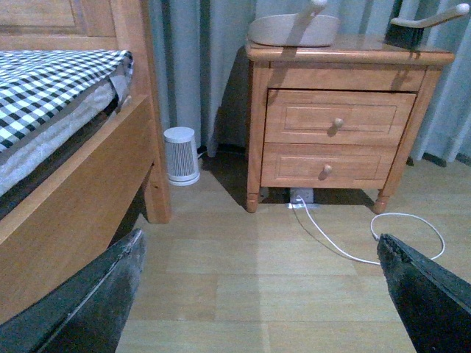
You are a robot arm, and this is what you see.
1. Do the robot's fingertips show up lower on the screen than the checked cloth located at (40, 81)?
Yes.
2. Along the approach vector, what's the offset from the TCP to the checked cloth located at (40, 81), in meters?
Around 0.346 m to go.
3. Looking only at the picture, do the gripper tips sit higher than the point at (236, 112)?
No.
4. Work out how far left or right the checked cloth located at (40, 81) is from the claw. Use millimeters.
282 mm to the left to line up with the checked cloth located at (40, 81).
